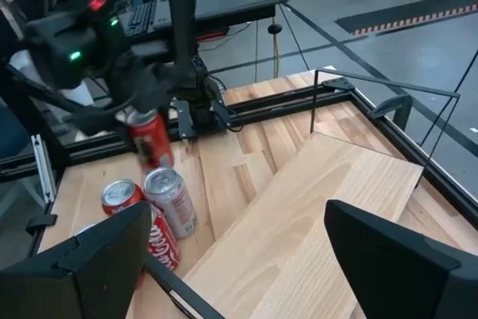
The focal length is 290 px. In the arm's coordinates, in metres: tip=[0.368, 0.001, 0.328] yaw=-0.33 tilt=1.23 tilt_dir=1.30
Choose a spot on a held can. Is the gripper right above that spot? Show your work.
Held can: pixel (146, 140)
Spot straight below the gripper: below the picture
Error right in the picture ≈ -0.152 m
Error up in the picture ≈ 0.302 m
Picture right, in the arm's axes = (cos(yaw), sin(yaw)) = (cos(-0.33), sin(-0.33)) = (0.946, -0.324)
Picture up, in the arm's axes = (-sin(yaw), cos(yaw)) = (0.324, 0.946)
Move = error right * picture right + error up * picture up = -0.152 * (0.946, -0.324) + 0.302 * (0.324, 0.946) = (-0.046, 0.335) m
Target = tip + move = (0.368, 0.001) + (-0.046, 0.335) = (0.322, 0.336) m
Length of the move = sqrt((-0.046)^2 + 0.335^2) = 0.338 m
Lined up (within 0.02 m)? 0.338 >= 0.02, so no
